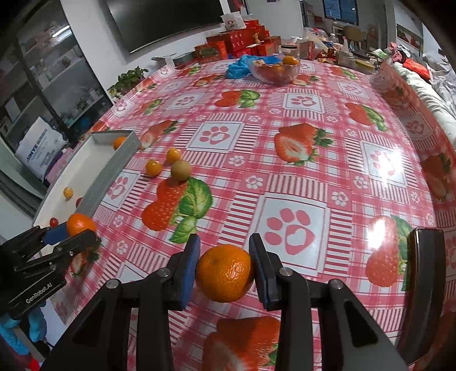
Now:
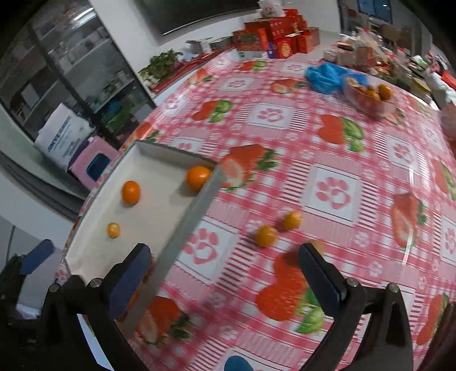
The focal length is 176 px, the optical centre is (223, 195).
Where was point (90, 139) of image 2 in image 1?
[63, 150]
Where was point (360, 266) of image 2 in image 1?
[234, 180]
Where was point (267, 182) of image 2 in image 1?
[166, 140]
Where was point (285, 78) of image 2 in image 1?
[209, 75]
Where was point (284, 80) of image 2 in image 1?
[208, 76]
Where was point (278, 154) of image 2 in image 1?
[179, 122]
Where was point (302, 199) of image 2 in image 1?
[187, 144]
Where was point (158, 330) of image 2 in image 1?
[82, 259]
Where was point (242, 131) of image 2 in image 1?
[161, 115]
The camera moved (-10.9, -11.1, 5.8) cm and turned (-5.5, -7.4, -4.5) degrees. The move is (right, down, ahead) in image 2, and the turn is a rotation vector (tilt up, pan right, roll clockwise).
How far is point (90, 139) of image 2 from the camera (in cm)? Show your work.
In image 1: (63, 150)
Lens distortion: too large to triangulate
Depth by eye ≈ 80.2 cm
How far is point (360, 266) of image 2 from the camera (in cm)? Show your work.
In image 1: (234, 180)
Lens distortion: too large to triangulate
Depth by eye ≈ 13.6 cm
